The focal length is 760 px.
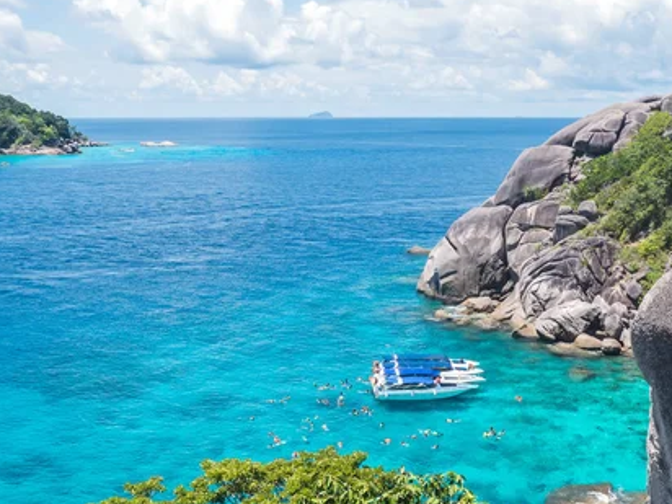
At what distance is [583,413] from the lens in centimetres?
4263

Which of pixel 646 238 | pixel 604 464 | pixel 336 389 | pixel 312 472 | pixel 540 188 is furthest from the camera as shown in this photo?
pixel 540 188

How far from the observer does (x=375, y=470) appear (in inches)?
910

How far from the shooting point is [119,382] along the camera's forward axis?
4584 centimetres

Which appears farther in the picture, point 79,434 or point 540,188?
point 540,188

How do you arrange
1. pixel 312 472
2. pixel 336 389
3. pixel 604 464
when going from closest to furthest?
pixel 312 472
pixel 604 464
pixel 336 389

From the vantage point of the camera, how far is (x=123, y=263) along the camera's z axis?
7567 cm

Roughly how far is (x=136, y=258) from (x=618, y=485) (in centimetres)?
5522

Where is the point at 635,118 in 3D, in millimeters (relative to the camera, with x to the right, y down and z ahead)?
(27510, -12258, 71519)

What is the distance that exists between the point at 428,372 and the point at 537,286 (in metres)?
14.0

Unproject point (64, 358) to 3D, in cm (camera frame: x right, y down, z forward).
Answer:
(-1811, 707, 4969)

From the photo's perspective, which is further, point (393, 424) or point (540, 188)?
point (540, 188)

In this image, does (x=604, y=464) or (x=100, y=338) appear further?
(x=100, y=338)

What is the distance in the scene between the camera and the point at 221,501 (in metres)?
23.4

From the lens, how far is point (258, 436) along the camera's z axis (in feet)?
130

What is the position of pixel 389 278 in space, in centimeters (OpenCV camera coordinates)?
(487, 244, 7020)

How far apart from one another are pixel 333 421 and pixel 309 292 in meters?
24.8

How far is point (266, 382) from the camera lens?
46501 millimetres

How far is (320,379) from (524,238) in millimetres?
23263

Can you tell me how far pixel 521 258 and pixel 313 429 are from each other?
26685mm

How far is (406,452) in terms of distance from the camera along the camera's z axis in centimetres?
3834

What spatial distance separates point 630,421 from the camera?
1637 inches

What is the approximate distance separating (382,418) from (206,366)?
13.0m
